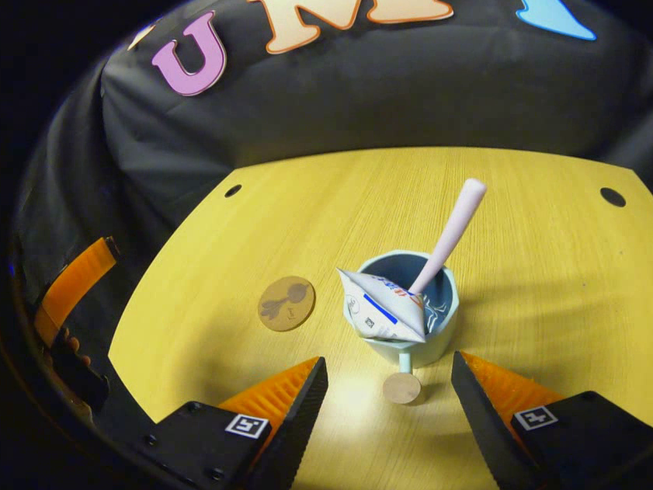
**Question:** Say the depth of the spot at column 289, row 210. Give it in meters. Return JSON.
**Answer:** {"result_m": 0.462}

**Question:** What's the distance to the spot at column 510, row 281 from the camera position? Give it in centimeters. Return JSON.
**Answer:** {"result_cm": 19.8}

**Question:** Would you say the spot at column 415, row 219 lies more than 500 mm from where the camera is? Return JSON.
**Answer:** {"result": false}

